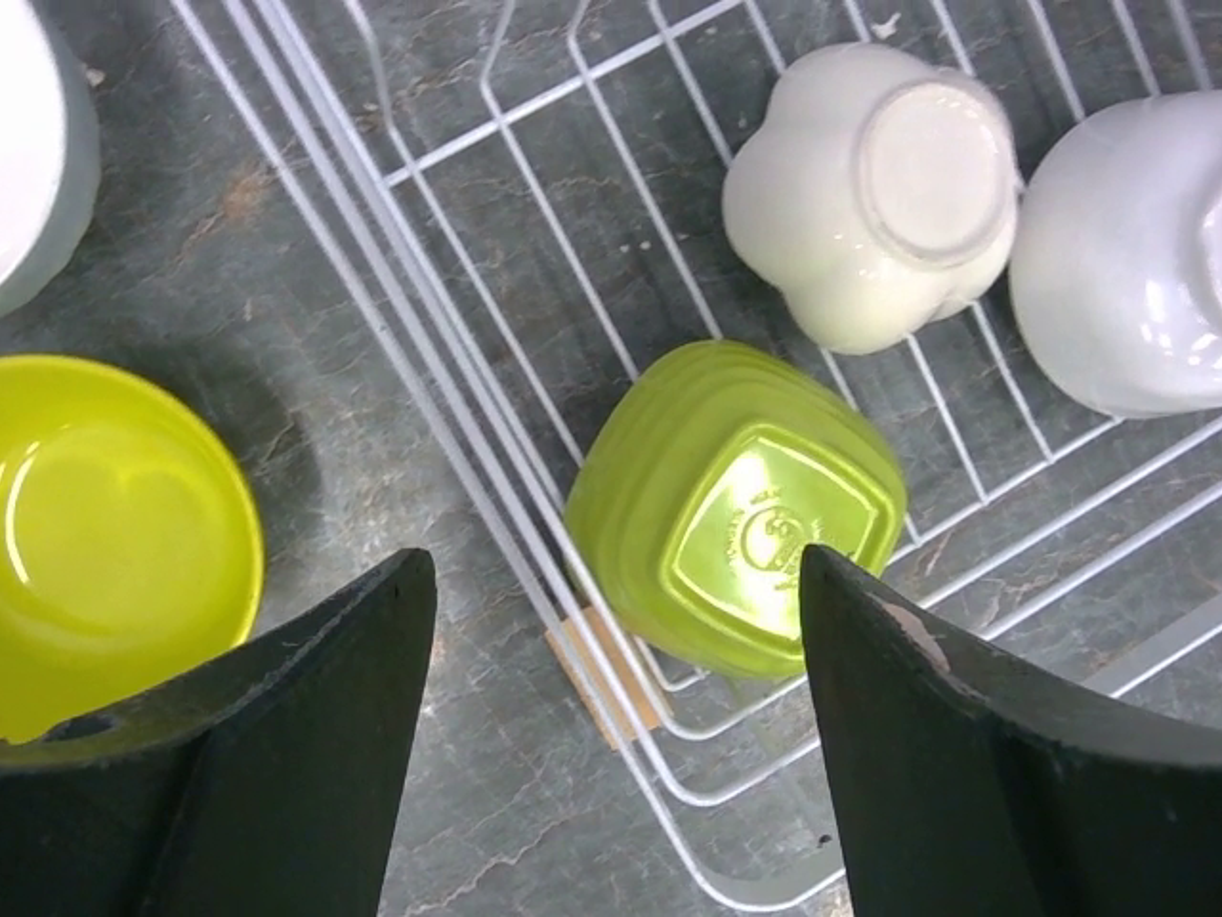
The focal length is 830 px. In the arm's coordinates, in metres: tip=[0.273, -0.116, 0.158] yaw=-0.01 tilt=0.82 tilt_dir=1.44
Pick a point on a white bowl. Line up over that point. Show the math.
White bowl: at (871, 182)
Spot straight below the gripper: (571, 496)
Error right in the picture ≈ 0.084 m
Error up in the picture ≈ 0.091 m
Picture right, in the arm's axes = (cos(yaw), sin(yaw)) = (cos(-0.01), sin(-0.01)) = (1.000, -0.010)
Picture up, in the arm's axes = (-sin(yaw), cos(yaw)) = (0.010, 1.000)
Move = error right × picture right + error up × picture up = 0.084 × (1.000, -0.010) + 0.091 × (0.010, 1.000) = (0.085, 0.090) m
Goal = tip + move = (0.273, -0.116) + (0.085, 0.090) = (0.358, -0.026) m
Distance to move = √(0.085² + 0.090²) = 0.124 m
Lined up already (within 0.02 m)? 0.124 ≥ 0.02, so no
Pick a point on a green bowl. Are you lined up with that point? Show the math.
Green bowl: at (737, 467)
Spot straight below the gripper: (571, 496)
Error right in the picture ≈ 0.044 m
Error up in the picture ≈ 0.011 m
Picture right, in the arm's axes = (cos(yaw), sin(yaw)) = (cos(-0.01), sin(-0.01)) = (1.000, -0.010)
Picture up, in the arm's axes = (-sin(yaw), cos(yaw)) = (0.010, 1.000)
Move = error right × picture right + error up × picture up = 0.044 × (1.000, -0.010) + 0.011 × (0.010, 1.000) = (0.044, 0.011) m
Goal = tip + move = (0.273, -0.116) + (0.044, 0.011) = (0.317, -0.105) m
Distance to move = √(0.044² + 0.011²) = 0.045 m
Lined up (within 0.02 m)? 0.045 ≥ 0.02, so no
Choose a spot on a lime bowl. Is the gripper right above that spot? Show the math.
Lime bowl: at (41, 535)
Spot straight below the gripper: (571, 496)
Error right in the picture ≈ -0.168 m
Error up in the picture ≈ -0.012 m
Picture right, in the arm's axes = (cos(yaw), sin(yaw)) = (cos(-0.01), sin(-0.01)) = (1.000, -0.010)
Picture up, in the arm's axes = (-sin(yaw), cos(yaw)) = (0.010, 1.000)
Move = error right × picture right + error up × picture up = -0.168 × (1.000, -0.010) + (-0.012) × (0.010, 1.000) = (-0.168, -0.010) m
Goal = tip + move = (0.273, -0.116) + (-0.168, -0.010) = (0.105, -0.126) m
Distance to move = √((-0.168)² + (-0.010)²) = 0.168 m
Lined up (within 0.02 m)? 0.168 ≥ 0.02, so no
